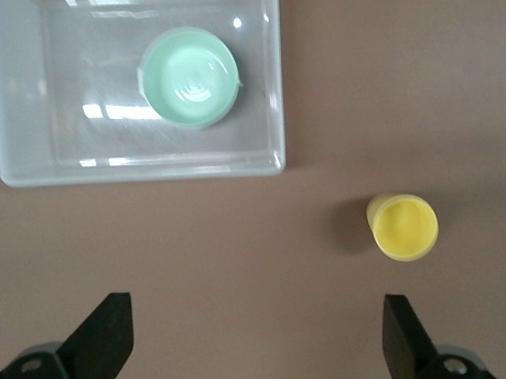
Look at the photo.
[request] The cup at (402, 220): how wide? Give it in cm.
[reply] About 8 centimetres
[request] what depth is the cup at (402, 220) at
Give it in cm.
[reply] About 54 centimetres
